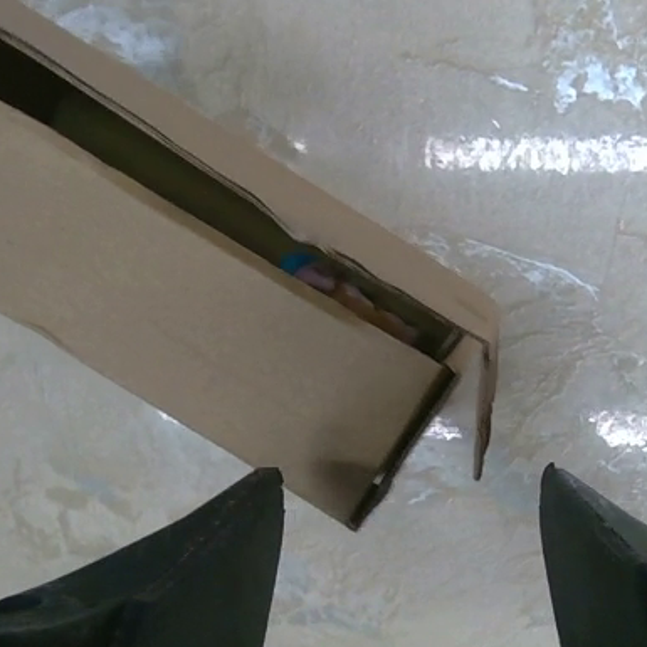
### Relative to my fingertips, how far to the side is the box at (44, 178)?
3.4 in left.

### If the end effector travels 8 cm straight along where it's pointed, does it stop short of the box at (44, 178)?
No.

